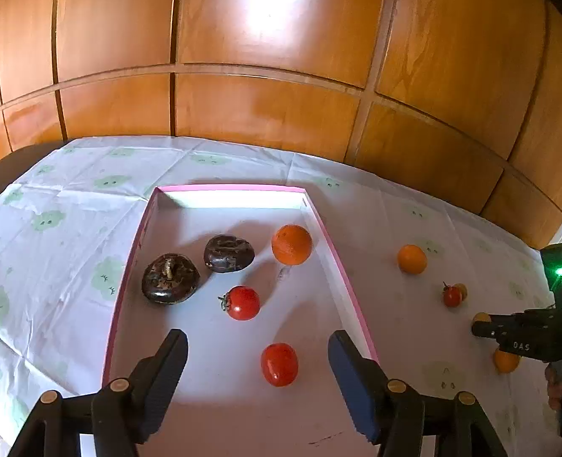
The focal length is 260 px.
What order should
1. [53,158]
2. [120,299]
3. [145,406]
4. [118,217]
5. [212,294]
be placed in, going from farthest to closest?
[53,158], [118,217], [212,294], [120,299], [145,406]

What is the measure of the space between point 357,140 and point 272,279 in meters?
0.37

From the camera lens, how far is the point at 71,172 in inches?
13.77

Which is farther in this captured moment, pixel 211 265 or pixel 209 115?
pixel 209 115

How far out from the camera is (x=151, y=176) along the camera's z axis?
35.2 centimetres

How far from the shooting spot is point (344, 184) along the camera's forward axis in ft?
1.41

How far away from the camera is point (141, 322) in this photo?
0.18 m

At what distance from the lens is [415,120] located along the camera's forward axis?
433 mm

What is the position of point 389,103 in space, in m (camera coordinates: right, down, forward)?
(0.210, -0.244, 0.426)

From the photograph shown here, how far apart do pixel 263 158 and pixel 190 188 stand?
0.19m

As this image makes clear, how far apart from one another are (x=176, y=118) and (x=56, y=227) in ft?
1.14

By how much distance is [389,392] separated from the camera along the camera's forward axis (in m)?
0.07

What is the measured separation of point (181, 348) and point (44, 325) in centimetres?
18.1

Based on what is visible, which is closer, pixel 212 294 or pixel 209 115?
pixel 212 294

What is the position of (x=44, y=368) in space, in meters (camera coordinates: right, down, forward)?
(-0.189, 0.105, 0.119)

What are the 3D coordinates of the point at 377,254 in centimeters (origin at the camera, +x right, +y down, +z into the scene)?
(12.1, 2.9, 30.6)

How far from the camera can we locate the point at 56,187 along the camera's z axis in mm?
312

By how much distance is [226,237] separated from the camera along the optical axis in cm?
23.7

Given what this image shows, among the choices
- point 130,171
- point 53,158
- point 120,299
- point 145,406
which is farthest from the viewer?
point 53,158

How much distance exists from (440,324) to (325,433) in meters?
0.19

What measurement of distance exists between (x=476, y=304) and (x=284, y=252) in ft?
0.95

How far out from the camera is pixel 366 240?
0.32m

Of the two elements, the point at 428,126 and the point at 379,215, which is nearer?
the point at 379,215
